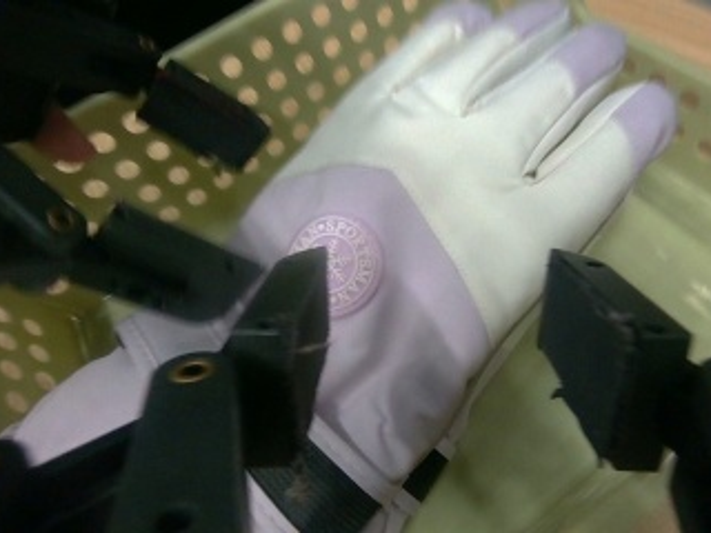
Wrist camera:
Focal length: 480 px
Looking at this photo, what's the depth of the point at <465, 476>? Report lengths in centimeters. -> 16.7 centimeters
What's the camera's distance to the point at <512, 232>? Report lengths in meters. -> 0.118 meters
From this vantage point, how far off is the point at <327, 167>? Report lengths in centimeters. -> 14.8 centimeters
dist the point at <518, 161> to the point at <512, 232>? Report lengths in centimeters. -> 2.6 centimeters
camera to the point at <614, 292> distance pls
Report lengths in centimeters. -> 7.5 centimeters
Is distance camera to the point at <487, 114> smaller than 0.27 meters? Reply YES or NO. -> YES
